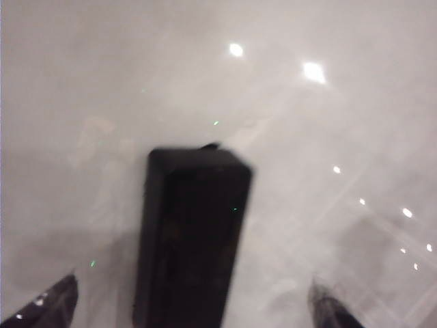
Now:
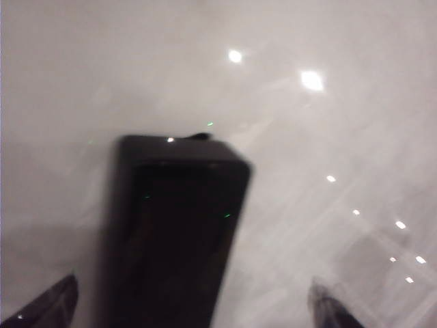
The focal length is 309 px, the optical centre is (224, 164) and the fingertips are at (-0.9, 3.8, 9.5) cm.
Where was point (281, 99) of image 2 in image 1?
[283, 97]
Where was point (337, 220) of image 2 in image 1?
[343, 210]
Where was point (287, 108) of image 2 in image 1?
[290, 106]
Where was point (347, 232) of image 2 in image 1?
[353, 221]
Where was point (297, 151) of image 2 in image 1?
[302, 144]
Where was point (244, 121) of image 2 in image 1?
[249, 118]
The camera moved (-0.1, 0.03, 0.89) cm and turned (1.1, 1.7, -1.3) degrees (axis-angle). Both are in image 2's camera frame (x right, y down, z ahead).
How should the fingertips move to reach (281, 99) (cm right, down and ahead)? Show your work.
Match in image 1: (283, 97)
Lens distortion: small
With the camera's turn undone = (283, 97) rotated by (-1.1, -1.7, 1.3) degrees = (275, 105)
Parallax in x = 275 - 281 = -6 px, too small to triangulate
Depth by eye ~ 14.9 cm
Right of the camera = (x - centre x) * depth / focal length = (281 - 224) * 14.9 / 309 = 2.7 cm
Down from the camera = (y - centre y) * depth / focal length = (99 - 164) * 14.9 / 309 = -3.1 cm
Offset = (right, down, depth) - fingertips = (2.7, -3.1, 14.9) - (-0.9, 3.8, 9.5) = (3.6, -6.9, 5.4) cm
Would the fingertips close on that exact spot? no
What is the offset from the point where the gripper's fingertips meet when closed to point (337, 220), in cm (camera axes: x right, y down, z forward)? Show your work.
Match in image 1: (343, 210)
Lens distortion: small
With the camera's turn undone = (343, 210) rotated by (-1.1, -1.7, 1.3) degrees = (332, 218)
Parallax in x = 332 - 337 = -5 px, too small to triangulate
Depth by eye ~ 20.4 cm
Right of the camera = (x - centre x) * depth / focal length = (337 - 224) * 20.4 / 309 = 7.5 cm
Down from the camera = (y - centre y) * depth / focal length = (220 - 164) * 20.4 / 309 = 3.7 cm
Offset = (right, down, depth) - fingertips = (7.5, 3.7, 20.4) - (-0.9, 3.8, 9.5) = (8.4, -0.1, 10.9) cm
Would the fingertips close on that exact spot? no
